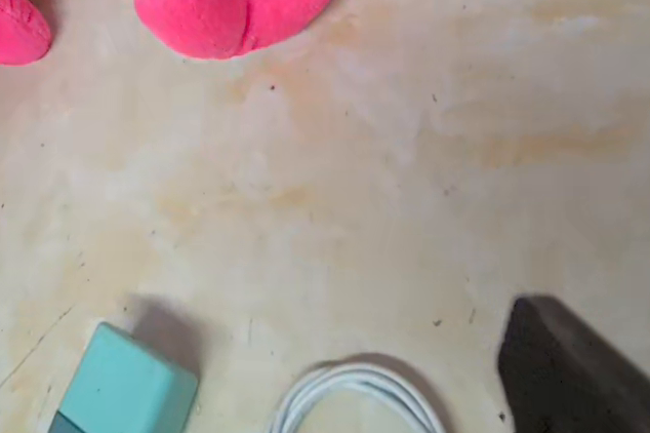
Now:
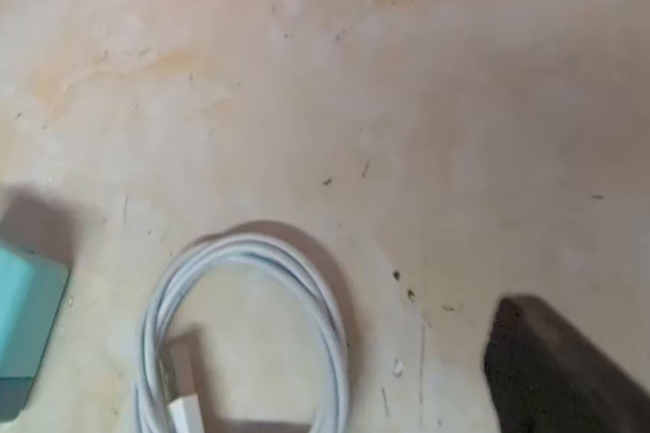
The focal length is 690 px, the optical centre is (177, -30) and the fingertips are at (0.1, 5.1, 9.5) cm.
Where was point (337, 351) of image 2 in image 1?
out of view
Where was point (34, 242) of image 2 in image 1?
[169, 350]
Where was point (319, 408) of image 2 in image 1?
out of view
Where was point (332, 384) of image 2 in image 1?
out of view
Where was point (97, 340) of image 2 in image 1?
out of view
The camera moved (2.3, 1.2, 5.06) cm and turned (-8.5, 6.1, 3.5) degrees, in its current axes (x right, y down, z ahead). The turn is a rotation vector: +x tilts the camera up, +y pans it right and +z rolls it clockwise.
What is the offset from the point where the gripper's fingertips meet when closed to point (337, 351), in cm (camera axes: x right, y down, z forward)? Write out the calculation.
Same point in image 1: out of view, so can't triangulate
Depth ≈ 18.2 cm
Right of the camera ≈ 4.2 cm
Down from the camera ≈ 9.4 cm
Offset = (right, down, depth) - fingertips = (4.2, 9.4, 18.2) - (0.1, 5.1, 9.5) = (4.1, 4.3, 8.7) cm
Would the fingertips close on that exact spot? no
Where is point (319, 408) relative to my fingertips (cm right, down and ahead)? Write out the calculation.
Same point in image 1: out of view, so can't triangulate
Depth ≈ 17.9 cm
Right of the camera ≈ 3.7 cm
Down from the camera ≈ 10.6 cm
Offset = (right, down, depth) - fingertips = (3.7, 10.6, 17.9) - (0.1, 5.1, 9.5) = (3.6, 5.5, 8.4) cm
Would the fingertips close on that exact spot? no
